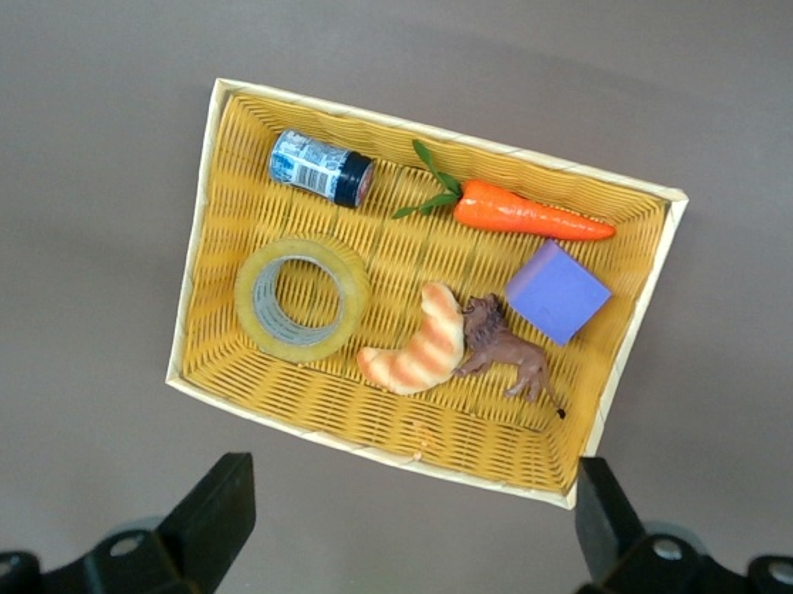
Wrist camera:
> The brown basket at (x=458, y=431) stays put; if you carried the tape roll there, would you move it right or left across the image?
Right
> Is the brown basket at (x=458, y=431) too wide for the robot's fingers, which open to 700 mm?
No
> To bring the tape roll over to the brown basket at (x=458, y=431), does the robot need to move it down or up in the image?
Down
